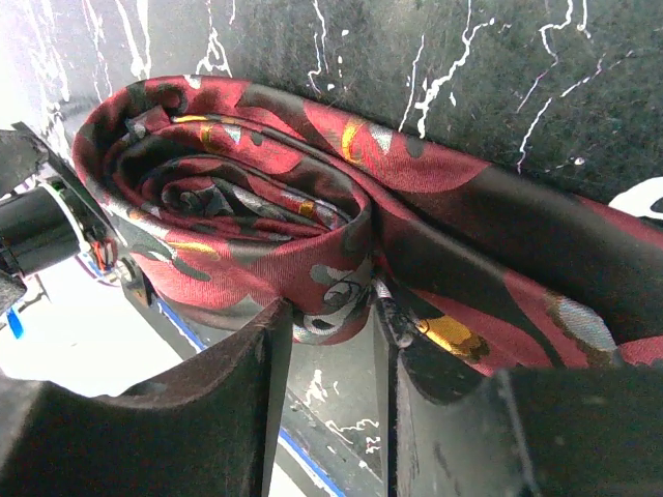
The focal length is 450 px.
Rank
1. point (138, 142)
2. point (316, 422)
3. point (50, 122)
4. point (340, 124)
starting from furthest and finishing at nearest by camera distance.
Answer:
point (50, 122) > point (316, 422) > point (138, 142) > point (340, 124)

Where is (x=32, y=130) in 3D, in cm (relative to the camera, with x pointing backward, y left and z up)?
(-38.3, 24.7, 9.7)

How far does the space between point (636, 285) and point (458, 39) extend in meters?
0.067

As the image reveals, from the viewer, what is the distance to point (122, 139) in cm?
15.3

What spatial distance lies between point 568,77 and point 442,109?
3.1cm

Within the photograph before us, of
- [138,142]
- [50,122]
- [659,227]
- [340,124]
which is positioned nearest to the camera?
[659,227]

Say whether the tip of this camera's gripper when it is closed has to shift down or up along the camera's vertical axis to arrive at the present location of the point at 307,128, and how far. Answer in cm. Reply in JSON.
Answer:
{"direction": "up", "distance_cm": 5.6}

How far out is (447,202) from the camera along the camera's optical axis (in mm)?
119

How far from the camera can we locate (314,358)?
8.93 inches

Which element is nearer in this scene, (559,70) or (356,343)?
(559,70)

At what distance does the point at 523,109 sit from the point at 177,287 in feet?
0.359

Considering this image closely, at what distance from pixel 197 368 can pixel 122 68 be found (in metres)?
0.189

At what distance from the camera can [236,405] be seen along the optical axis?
0.088 meters

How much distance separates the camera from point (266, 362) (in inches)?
4.59

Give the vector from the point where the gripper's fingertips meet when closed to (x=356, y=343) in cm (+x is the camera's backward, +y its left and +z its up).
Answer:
(-4.3, -1.1, -2.2)

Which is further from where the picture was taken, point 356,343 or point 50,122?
point 50,122

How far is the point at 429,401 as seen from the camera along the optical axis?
61mm

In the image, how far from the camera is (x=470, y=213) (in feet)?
0.378

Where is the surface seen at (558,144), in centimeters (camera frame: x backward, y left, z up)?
(-9.7, -5.1, 2.3)

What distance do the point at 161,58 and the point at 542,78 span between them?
160mm

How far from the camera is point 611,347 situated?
0.093 metres

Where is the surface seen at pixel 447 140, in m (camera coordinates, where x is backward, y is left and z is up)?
(-0.116, -0.030, 0.028)

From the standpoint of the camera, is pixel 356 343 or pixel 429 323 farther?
pixel 356 343

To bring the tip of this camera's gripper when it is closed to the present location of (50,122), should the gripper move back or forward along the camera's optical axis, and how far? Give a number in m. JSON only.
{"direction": "forward", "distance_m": 0.189}

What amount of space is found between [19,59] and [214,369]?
34.0cm

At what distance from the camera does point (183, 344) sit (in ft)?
1.234

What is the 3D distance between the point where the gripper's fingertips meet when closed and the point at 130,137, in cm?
8.8
